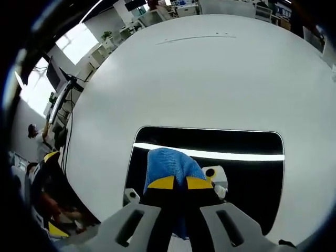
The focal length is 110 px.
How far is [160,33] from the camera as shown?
16.18 inches

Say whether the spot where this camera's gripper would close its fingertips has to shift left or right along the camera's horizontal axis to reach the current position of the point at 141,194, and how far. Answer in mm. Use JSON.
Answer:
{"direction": "left", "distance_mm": 59}

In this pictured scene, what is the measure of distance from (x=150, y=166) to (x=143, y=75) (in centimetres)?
23.7

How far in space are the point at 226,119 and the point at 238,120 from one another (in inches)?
0.75

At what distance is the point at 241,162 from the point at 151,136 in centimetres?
13.6

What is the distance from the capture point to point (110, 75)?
0.346 metres

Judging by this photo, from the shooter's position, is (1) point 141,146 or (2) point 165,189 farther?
(1) point 141,146

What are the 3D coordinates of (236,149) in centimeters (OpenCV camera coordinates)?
(8.0, 2.9, 12.4)

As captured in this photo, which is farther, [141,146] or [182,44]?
[182,44]

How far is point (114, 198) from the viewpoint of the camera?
5.83 inches

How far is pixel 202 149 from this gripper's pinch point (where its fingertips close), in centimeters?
3.9

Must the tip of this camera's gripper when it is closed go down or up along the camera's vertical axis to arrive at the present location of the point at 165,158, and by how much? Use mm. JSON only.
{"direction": "up", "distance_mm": 23}

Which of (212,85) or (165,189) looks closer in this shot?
(165,189)

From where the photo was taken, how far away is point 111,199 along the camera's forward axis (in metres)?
0.149

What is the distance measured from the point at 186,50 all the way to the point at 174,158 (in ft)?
0.964

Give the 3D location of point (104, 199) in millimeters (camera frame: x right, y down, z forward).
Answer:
(-138, 144, 152)

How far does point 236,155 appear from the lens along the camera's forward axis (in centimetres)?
12.0

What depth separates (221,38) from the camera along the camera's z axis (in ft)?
0.833

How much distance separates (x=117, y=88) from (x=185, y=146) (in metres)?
0.261

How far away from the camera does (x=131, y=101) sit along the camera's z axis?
0.228 metres

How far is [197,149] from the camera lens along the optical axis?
14.1cm

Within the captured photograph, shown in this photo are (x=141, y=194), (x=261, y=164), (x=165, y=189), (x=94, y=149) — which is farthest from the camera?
(x=94, y=149)

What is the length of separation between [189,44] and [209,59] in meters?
0.122

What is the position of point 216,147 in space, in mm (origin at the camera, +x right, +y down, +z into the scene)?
(56, 26, 134)

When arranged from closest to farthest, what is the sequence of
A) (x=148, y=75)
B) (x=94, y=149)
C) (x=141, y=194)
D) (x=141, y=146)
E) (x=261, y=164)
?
(x=261, y=164)
(x=141, y=194)
(x=141, y=146)
(x=94, y=149)
(x=148, y=75)

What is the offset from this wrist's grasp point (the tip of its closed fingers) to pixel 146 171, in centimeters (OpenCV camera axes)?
(-5.1, 0.9, 2.2)

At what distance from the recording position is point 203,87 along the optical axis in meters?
0.185
